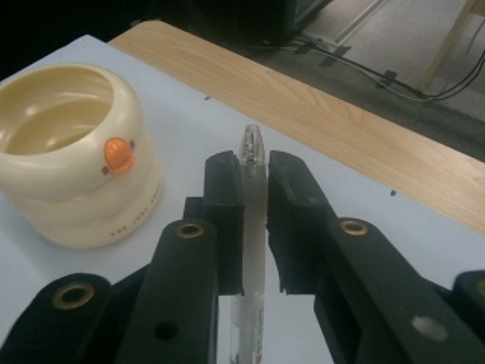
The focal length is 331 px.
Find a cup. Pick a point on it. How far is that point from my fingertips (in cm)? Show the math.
Where the fingertips would meet: at (254, 201), depth ≈ 11.2 cm
Cup: at (62, 155), depth ≈ 17.2 cm
Ahead = object depth − fingertip depth = 17.2 − 11.2 = 6.0 cm
Right of the fingertips ≈ -9.6 cm
Down from the fingertips ≈ -2.0 cm
Distance = √(ahead² + right² + down²) = √(6.0² + (-9.6)² + (-2.0)²) = 11.5 cm
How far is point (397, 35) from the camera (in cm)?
163.8
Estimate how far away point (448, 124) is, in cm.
127.6
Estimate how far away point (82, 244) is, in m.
0.234
